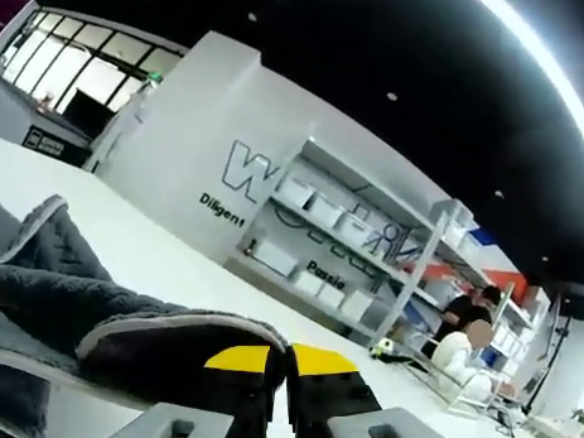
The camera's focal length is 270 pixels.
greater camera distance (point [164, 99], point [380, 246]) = point [380, 246]
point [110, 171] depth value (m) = 2.30
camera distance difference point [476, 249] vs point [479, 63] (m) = 1.11
